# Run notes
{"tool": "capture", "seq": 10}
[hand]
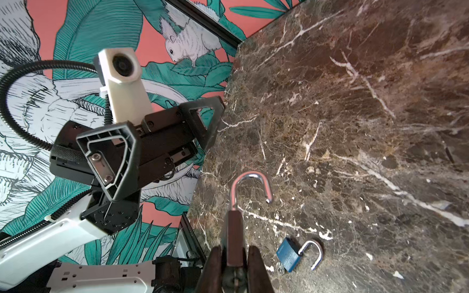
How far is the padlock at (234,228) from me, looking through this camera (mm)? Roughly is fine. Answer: Depth: 90 millimetres.
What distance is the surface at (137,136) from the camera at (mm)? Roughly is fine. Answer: Somewhere near 131 millimetres.
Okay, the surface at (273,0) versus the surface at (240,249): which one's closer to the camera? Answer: The surface at (240,249) is nearer the lens.
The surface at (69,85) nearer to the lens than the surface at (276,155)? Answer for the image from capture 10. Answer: No.
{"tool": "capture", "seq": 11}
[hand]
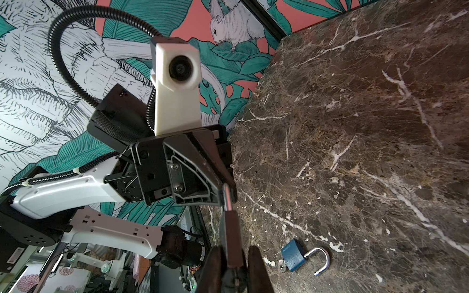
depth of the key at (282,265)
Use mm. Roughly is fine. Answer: It's 316 millimetres away.
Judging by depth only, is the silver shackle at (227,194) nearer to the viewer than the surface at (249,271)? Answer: No.
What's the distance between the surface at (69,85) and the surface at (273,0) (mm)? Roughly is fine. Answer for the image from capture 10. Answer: Around 660 millimetres.
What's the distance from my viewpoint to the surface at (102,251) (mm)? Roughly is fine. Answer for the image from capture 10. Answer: It's about 647 millimetres away.
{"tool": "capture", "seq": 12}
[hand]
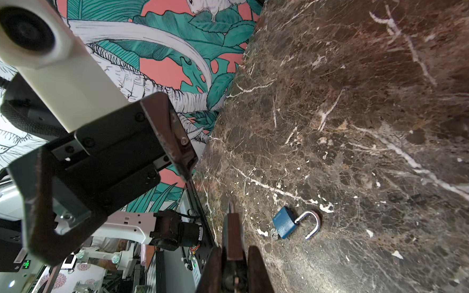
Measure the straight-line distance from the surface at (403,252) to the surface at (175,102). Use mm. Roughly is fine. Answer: Just about 701 millimetres.
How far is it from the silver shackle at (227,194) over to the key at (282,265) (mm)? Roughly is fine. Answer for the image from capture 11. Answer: Roughly 280 millimetres in a straight line.
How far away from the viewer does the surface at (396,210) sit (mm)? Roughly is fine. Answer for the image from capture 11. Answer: That's 231 millimetres.
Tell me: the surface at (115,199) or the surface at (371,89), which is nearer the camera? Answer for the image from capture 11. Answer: The surface at (115,199) is closer to the camera.
